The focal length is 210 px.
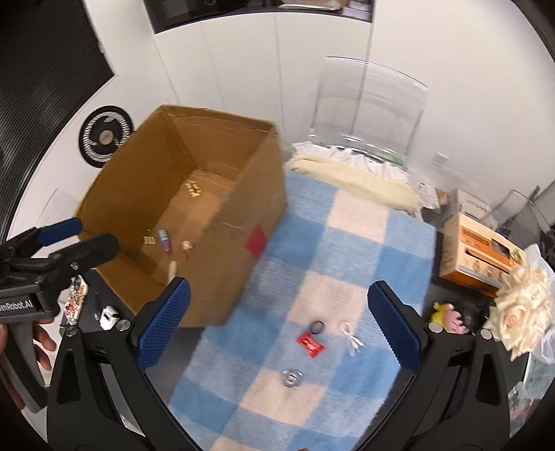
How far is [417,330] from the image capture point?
6.3cm

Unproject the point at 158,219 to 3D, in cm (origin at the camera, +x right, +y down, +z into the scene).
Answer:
(-29.0, -0.1, 46.1)

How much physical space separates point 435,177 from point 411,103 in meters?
0.647

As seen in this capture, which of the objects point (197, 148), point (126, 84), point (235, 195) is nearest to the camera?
point (235, 195)

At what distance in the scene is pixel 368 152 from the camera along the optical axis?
87.7 centimetres

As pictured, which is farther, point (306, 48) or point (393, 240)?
point (306, 48)

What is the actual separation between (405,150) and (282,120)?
2.482 ft

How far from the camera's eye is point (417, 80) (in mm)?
554

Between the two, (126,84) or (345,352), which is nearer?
(345,352)

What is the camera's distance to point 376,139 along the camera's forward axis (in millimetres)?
825

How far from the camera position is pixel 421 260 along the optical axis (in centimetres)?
37.9

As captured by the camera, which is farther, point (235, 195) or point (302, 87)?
point (302, 87)

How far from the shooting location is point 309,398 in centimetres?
28.7

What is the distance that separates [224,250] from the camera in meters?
0.257

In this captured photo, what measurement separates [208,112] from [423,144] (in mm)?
1132

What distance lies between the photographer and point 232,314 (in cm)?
36.8

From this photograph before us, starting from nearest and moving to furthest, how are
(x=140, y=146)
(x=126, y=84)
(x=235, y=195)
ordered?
1. (x=235, y=195)
2. (x=140, y=146)
3. (x=126, y=84)

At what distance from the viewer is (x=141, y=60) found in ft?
2.794

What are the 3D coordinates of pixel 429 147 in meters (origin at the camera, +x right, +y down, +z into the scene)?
(0.845, -0.403, 0.920)

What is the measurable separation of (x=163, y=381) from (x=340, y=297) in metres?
0.414

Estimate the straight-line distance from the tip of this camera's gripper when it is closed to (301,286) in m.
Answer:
0.274

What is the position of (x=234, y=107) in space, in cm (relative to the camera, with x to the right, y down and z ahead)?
(-29.2, -74.6, 126.3)

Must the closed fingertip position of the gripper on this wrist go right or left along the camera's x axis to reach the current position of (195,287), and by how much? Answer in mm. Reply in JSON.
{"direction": "left", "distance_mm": 95}

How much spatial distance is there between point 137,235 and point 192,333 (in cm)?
24.9

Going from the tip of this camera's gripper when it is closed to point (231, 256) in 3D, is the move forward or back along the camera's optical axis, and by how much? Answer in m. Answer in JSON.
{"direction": "forward", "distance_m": 0.152}

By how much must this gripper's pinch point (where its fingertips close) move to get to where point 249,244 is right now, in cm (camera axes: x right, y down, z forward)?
(-4.6, 0.2, 20.0)
